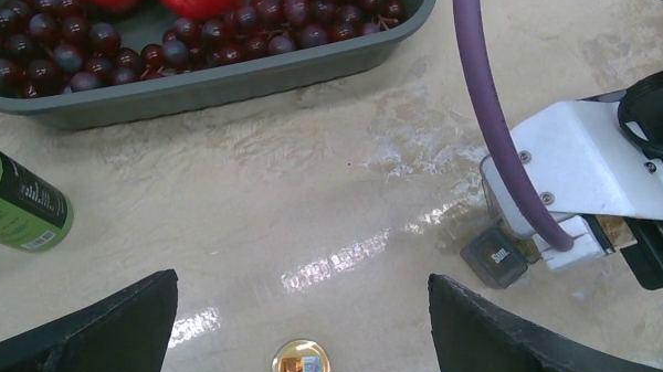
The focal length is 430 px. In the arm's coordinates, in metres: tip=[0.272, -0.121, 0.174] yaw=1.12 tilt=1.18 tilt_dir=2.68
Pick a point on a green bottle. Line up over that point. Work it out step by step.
Green bottle: at (9, 203)
Spot straight below the gripper: (304, 324)
Error right in the picture ≈ -0.169 m
Error up in the picture ≈ 0.060 m
Picture right, in the arm's axes = (cos(yaw), sin(yaw)) = (cos(1.12), sin(1.12)) = (0.436, 0.900)
Picture up, in the arm's axes = (-sin(yaw), cos(yaw)) = (-0.900, 0.436)
Move = error right × picture right + error up × picture up = -0.169 × (0.436, 0.900) + 0.060 × (-0.900, 0.436) = (-0.128, -0.126) m
New position = tip + move = (0.272, -0.121) + (-0.128, -0.126) = (0.144, -0.247) m
Length of the move = √((-0.128)² + (-0.126)²) = 0.180 m
Lined up already (within 0.02 m)? 0.180 ≥ 0.02, so no
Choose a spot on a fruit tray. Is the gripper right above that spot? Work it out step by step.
Fruit tray: at (242, 76)
Spot straight below the gripper: (304, 324)
Error right in the picture ≈ -0.044 m
Error up in the picture ≈ 0.159 m
Picture right, in the arm's axes = (cos(yaw), sin(yaw)) = (cos(1.12), sin(1.12)) = (0.436, 0.900)
Picture up, in the arm's axes = (-sin(yaw), cos(yaw)) = (-0.900, 0.436)
Move = error right × picture right + error up × picture up = -0.044 × (0.436, 0.900) + 0.159 × (-0.900, 0.436) = (-0.162, 0.030) m
New position = tip + move = (0.272, -0.121) + (-0.162, 0.030) = (0.110, -0.091) m
Length of the move = √((-0.162)² + 0.030²) = 0.165 m
Lined up (within 0.02 m)? 0.165 ≥ 0.02, so no
